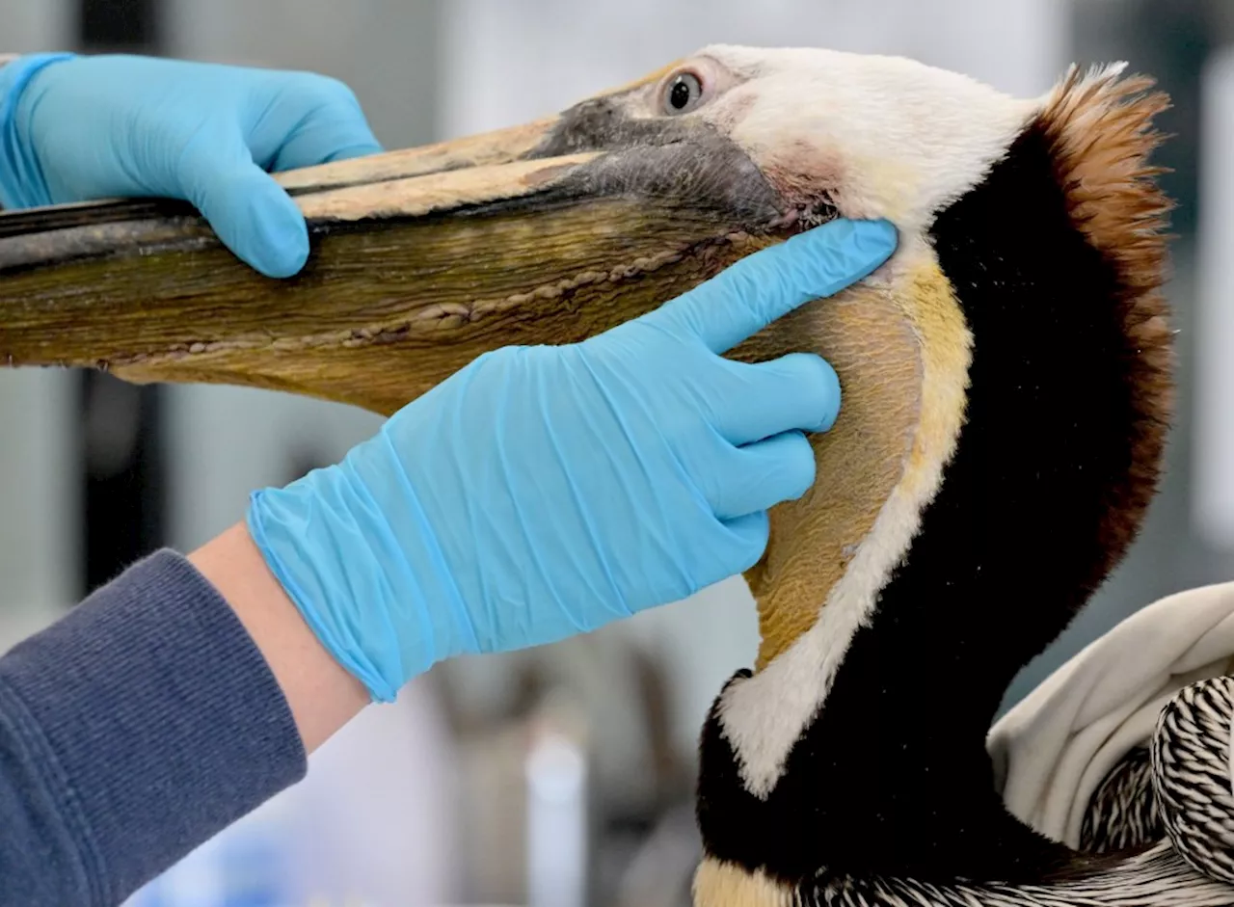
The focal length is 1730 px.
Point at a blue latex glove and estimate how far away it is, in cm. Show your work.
Pixel: (569, 478)
Edge pixels: (303, 611), (895, 241)
Apparent size = sqrt((895 - 303)**2 + (611 - 241)**2) = 698 px
True size ~ 20.0 cm
Depth = focal length * true size / apparent size = 1730 * 20.0 / 698 = 49.6 cm
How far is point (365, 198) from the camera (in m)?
0.515
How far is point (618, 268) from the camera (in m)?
0.510
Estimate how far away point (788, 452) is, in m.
0.499
